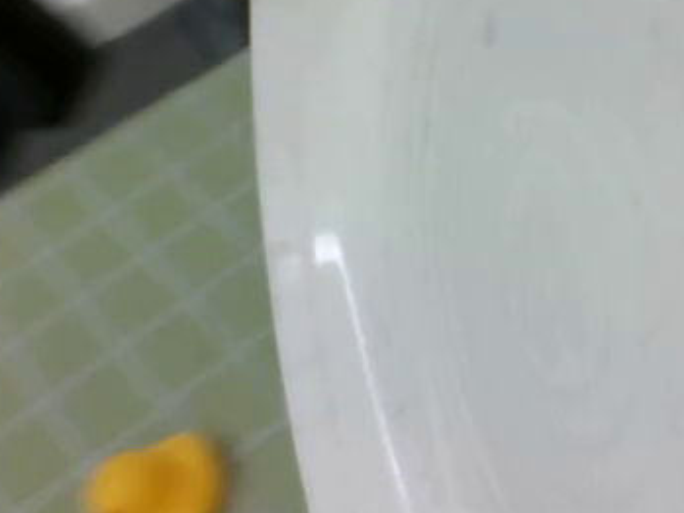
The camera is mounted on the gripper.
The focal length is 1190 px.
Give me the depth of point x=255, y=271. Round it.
Its depth is about 0.56 m.

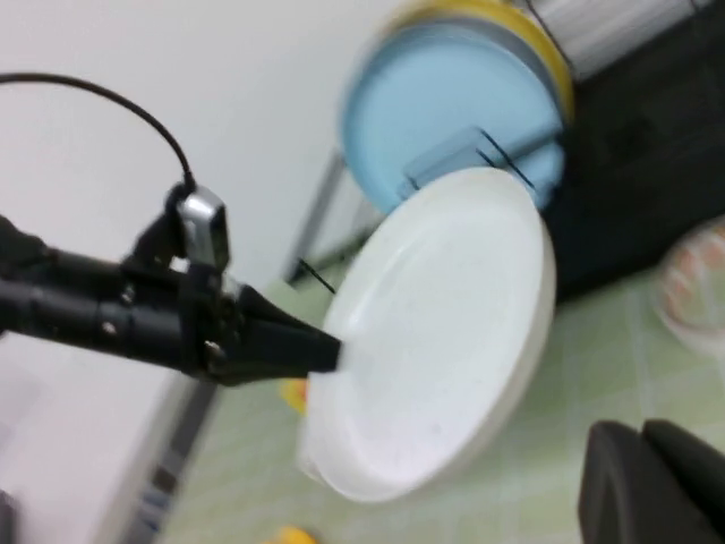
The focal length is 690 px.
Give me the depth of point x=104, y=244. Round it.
Its depth is about 1.07 m.

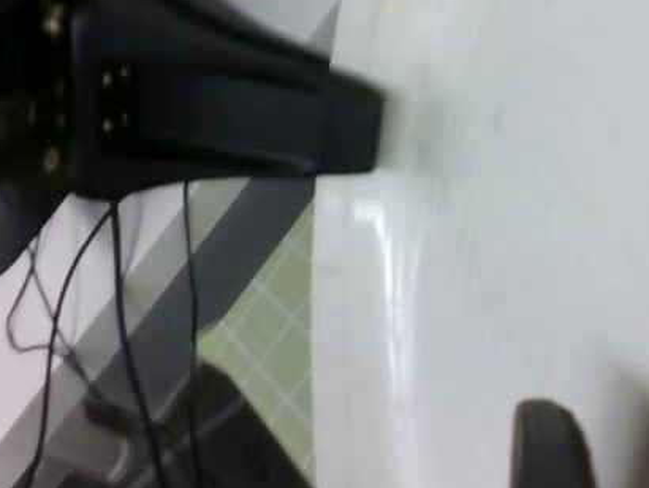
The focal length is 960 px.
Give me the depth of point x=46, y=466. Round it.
Its depth is about 0.84 m.

